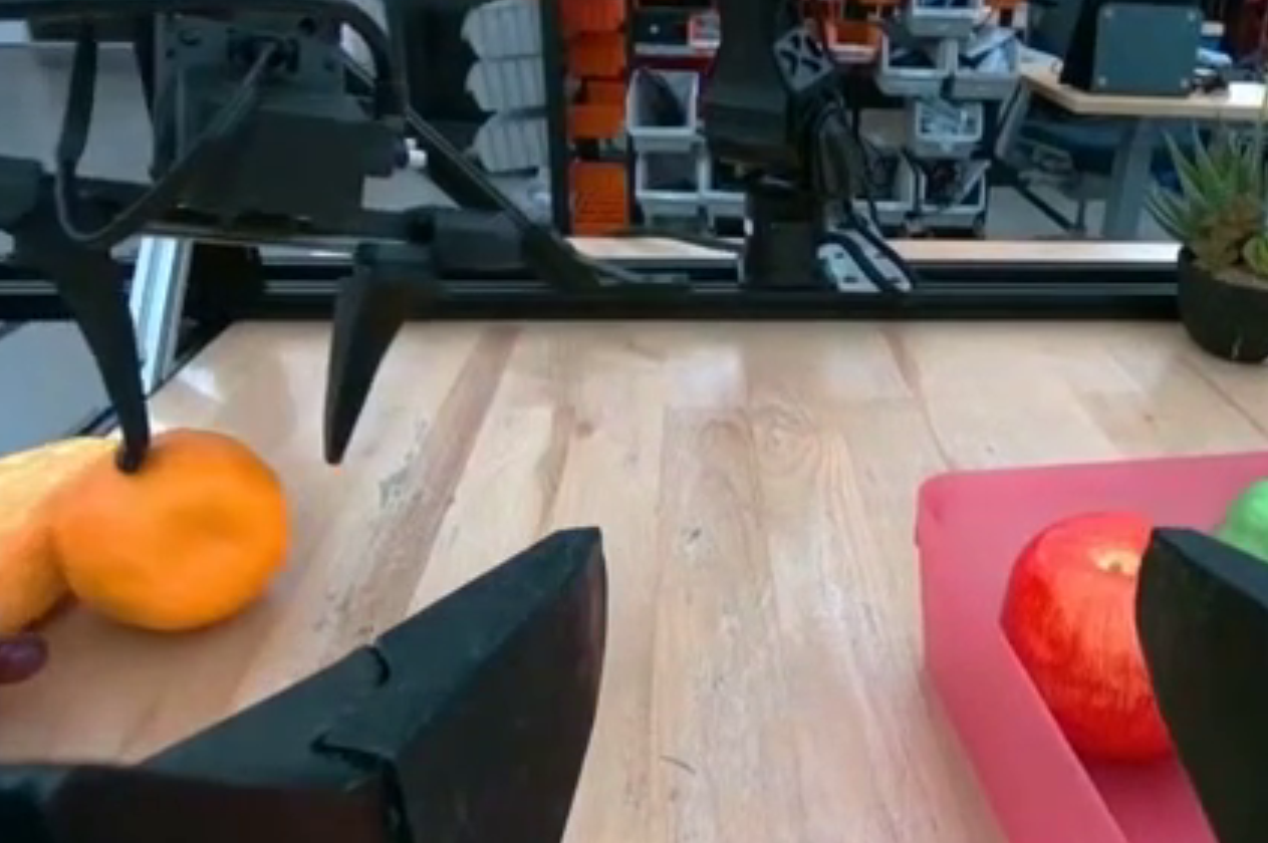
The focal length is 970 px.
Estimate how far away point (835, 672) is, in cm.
35.2
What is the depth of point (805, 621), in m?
0.378
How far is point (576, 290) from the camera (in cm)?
64.7
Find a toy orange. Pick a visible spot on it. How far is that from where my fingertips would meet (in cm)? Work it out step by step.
Where the fingertips would meet: pixel (873, 556), depth ≈ 10.9 cm
Toy orange: pixel (170, 531), depth ≈ 33.1 cm
Forward = object depth - fingertip depth = 33.1 - 10.9 = 22.2 cm
Right of the fingertips ≈ -22.1 cm
Down from the fingertips ≈ 3.0 cm
Distance = sqrt(forward^2 + right^2 + down^2) = sqrt(22.2^2 + (-22.1)^2 + 3.0^2) = 31.5 cm
